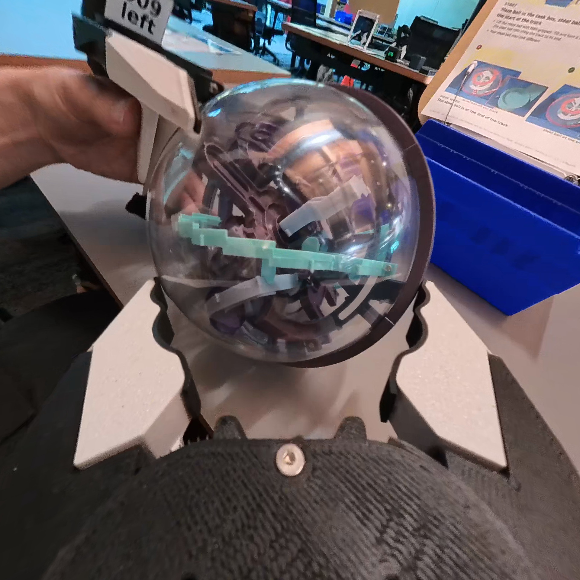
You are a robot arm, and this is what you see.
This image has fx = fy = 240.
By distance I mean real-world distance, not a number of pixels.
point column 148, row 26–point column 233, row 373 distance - 0.254 m
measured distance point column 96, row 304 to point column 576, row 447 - 0.446 m
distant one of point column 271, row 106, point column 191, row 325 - point column 191, row 325
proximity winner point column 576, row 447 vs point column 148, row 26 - point column 148, row 26
